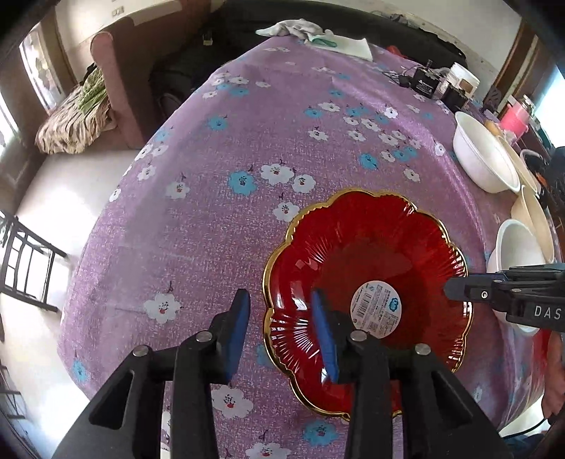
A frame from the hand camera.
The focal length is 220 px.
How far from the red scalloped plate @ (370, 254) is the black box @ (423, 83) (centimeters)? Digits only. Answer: 43.3
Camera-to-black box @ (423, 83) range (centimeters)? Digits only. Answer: 29.6
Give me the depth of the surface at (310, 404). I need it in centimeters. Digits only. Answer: 9.0
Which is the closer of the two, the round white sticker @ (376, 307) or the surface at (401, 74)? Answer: round white sticker @ (376, 307)
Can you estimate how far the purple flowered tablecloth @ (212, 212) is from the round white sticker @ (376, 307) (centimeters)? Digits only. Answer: 14.3
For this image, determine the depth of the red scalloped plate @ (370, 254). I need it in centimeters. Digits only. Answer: 15.8
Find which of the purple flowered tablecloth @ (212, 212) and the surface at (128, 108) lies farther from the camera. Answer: surface at (128, 108)
